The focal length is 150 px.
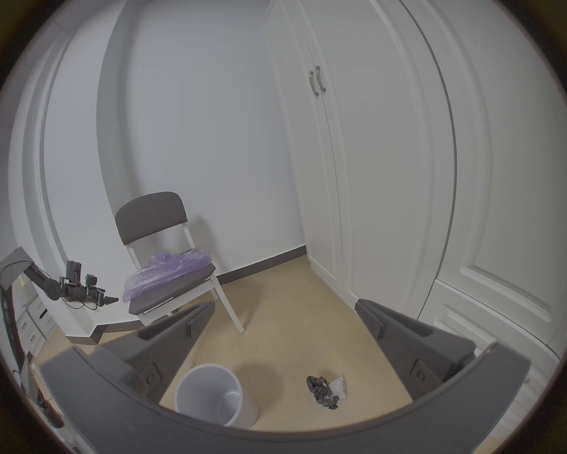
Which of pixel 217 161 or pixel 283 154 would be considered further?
pixel 283 154

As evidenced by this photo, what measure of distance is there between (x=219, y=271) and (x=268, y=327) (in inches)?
23.37

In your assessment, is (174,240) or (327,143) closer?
(327,143)

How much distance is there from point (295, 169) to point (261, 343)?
953mm

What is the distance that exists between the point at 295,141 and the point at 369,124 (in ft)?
1.600

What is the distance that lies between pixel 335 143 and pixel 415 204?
13.44 inches

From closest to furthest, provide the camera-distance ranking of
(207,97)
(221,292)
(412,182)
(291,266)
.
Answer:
1. (412,182)
2. (221,292)
3. (207,97)
4. (291,266)

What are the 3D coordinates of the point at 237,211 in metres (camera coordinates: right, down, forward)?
(-0.322, -0.111, 1.050)

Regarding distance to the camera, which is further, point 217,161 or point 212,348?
point 217,161

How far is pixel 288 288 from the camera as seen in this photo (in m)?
0.994

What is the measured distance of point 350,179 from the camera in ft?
1.616

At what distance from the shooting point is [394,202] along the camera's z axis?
1.172ft

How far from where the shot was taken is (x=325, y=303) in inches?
32.14

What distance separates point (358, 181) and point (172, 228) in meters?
1.118

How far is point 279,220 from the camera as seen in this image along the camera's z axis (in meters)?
1.178

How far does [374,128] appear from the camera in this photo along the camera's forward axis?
328 millimetres

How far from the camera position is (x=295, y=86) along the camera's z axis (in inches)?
21.69

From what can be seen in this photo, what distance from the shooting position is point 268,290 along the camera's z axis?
1.012 meters

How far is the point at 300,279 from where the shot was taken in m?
1.056

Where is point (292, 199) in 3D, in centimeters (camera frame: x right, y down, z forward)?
(7.1, -21.3, 117.1)

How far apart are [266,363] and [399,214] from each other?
30.52 inches

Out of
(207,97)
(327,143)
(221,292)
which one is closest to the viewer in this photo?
(327,143)

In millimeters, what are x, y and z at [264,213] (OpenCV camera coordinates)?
(-141, -103, 1122)
